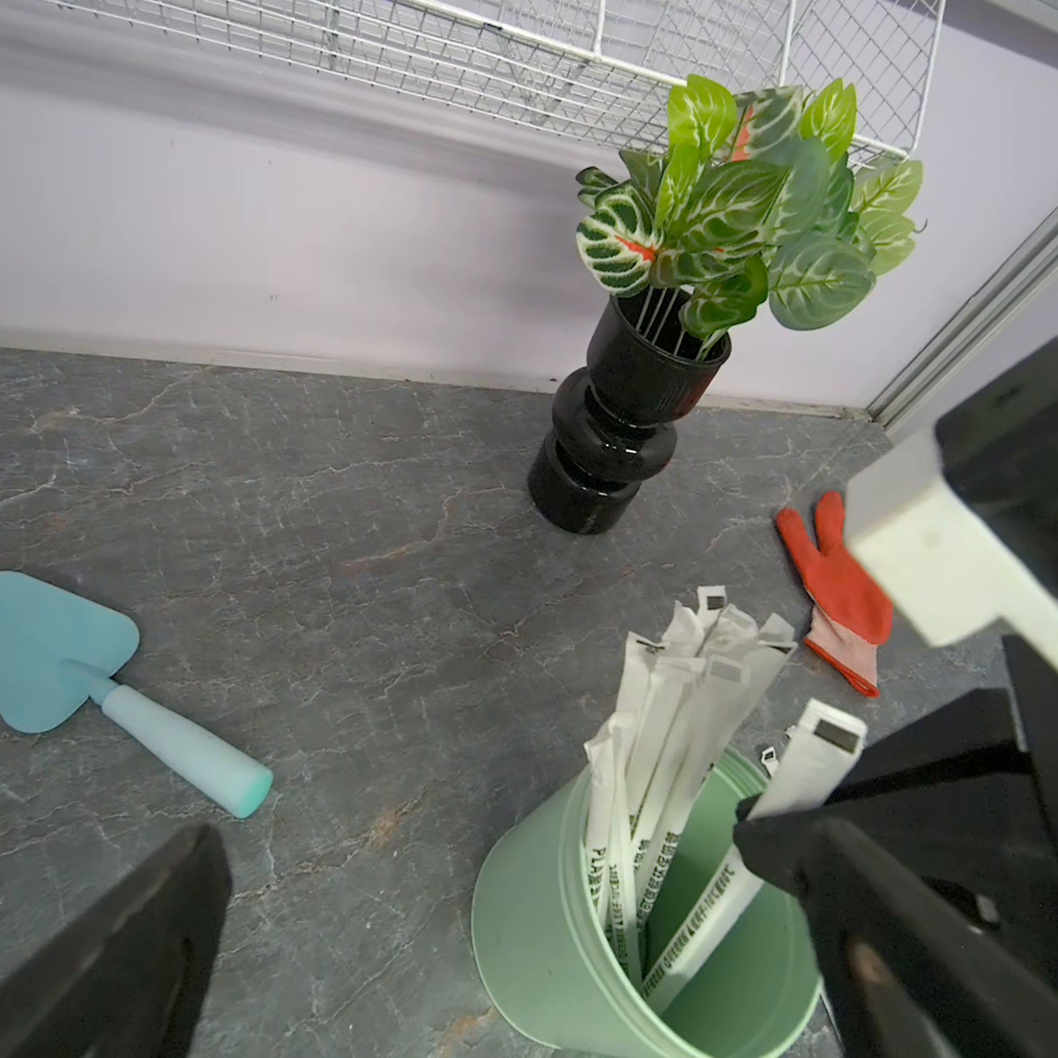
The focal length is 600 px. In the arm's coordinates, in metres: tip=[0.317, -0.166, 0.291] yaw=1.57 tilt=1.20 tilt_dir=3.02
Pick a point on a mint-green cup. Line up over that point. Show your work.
Mint-green cup: at (561, 989)
Where the gripper would land: (334, 999)
Error right in the image: about 0.080 m
Error up in the image: about -0.002 m
Image right, in the arm's axes = (cos(yaw), sin(yaw)) = (cos(1.57), sin(1.57)) = (0.001, 1.000)
Image up, in the arm's axes = (-sin(yaw), cos(yaw)) = (-1.000, 0.001)
Move = error right * image right + error up * image up = 0.080 * (0.001, 1.000) + (-0.002) * (-1.000, 0.001) = (0.002, 0.080) m
Goal = tip + move = (0.317, -0.166) + (0.002, 0.080) = (0.319, -0.086) m
Distance to move = sqrt(0.002^2 + 0.080^2) = 0.080 m
Lined up to begin with (within 0.02 m)? 0.080 >= 0.02, so no
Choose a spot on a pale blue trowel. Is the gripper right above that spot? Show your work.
Pale blue trowel: at (44, 644)
Where the gripper would land: (334, 999)
Error right in the image: about -0.189 m
Error up in the image: about 0.147 m
Image right, in the arm's axes = (cos(yaw), sin(yaw)) = (cos(1.57), sin(1.57)) = (0.001, 1.000)
Image up, in the arm's axes = (-sin(yaw), cos(yaw)) = (-1.000, 0.001)
Move = error right * image right + error up * image up = -0.189 * (0.001, 1.000) + 0.147 * (-1.000, 0.001) = (-0.147, -0.189) m
Goal = tip + move = (0.317, -0.166) + (-0.147, -0.189) = (0.170, -0.355) m
Distance to move = sqrt((-0.147)^2 + (-0.189)^2) = 0.239 m
Lined up (within 0.02 m)? 0.239 >= 0.02, so no
